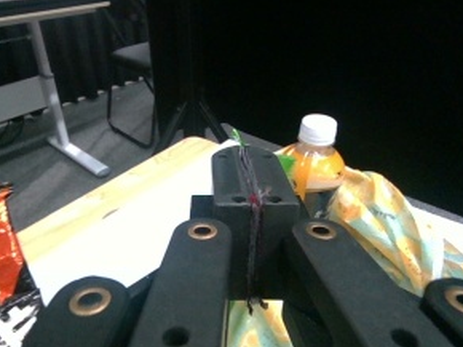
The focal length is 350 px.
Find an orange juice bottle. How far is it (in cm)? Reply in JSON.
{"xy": [318, 167], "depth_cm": 30.6}
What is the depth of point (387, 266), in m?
0.351
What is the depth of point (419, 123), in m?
1.109
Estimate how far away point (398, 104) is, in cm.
112.6
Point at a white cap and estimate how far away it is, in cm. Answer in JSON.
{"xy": [315, 133], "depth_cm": 29.8}
